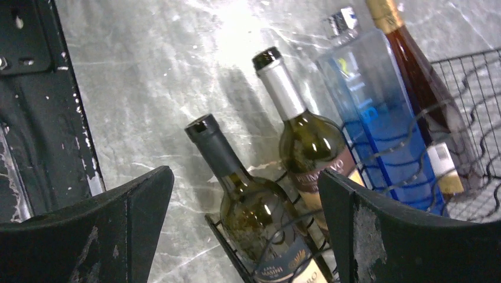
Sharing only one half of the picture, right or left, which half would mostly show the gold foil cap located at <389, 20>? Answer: right
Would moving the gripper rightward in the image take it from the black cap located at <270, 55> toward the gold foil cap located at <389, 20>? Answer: yes
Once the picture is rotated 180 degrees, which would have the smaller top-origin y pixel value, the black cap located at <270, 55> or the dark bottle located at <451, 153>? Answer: the dark bottle
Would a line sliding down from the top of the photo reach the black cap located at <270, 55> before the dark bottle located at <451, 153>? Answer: yes
